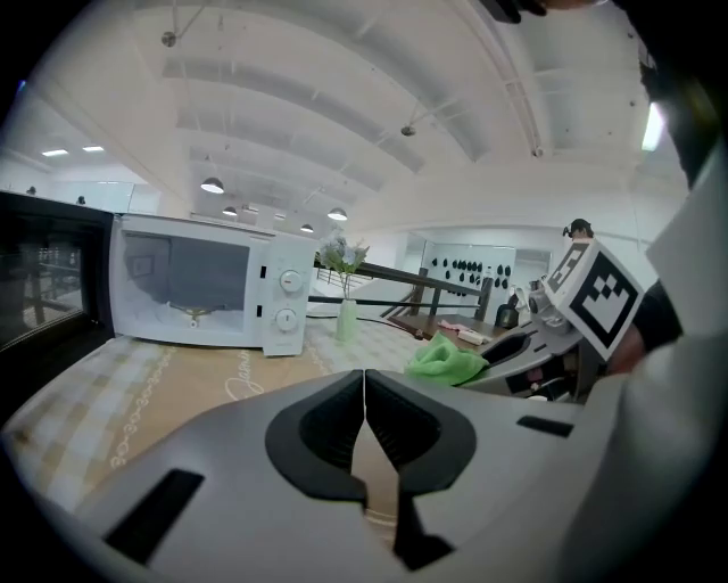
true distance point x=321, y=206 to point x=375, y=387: 6.3 m.
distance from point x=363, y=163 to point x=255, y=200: 3.8 m.
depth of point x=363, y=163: 3.6 m.
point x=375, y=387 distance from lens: 0.1 m.
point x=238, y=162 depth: 3.2 m.
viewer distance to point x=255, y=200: 4.9 m.
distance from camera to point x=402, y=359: 0.5 m.
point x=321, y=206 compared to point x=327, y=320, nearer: Point x=327, y=320.
